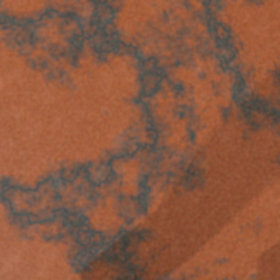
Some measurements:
### Depth estimate for the surface at (239,206), please. Answer in a sentence.
The camera is separated from the surface at (239,206) by 125mm.

### Compute the depth of the surface at (243,155) in camera coordinates. Answer in a sentence.
From the lens, the surface at (243,155) is about 124mm away.

### Distance between the surface at (243,155) and the surface at (270,260) please
Answer in a sentence.
The surface at (243,155) and the surface at (270,260) are 44mm apart.

### Estimate the true distance between the surface at (51,247) and the surface at (182,105). Tell me briefly.
Straight-line distance, the surface at (51,247) to the surface at (182,105): 64mm.

